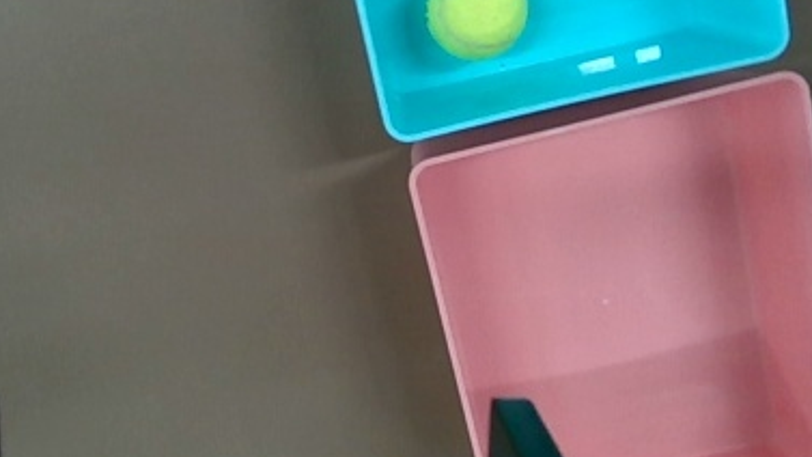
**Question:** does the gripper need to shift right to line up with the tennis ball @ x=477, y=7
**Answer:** Yes

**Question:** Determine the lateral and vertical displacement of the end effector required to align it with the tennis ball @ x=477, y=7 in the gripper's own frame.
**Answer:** It's 121 millimetres to the right and 84 millimetres up.

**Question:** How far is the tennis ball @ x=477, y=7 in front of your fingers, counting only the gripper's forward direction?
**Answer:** Roughly 370 millimetres ahead of the tips.

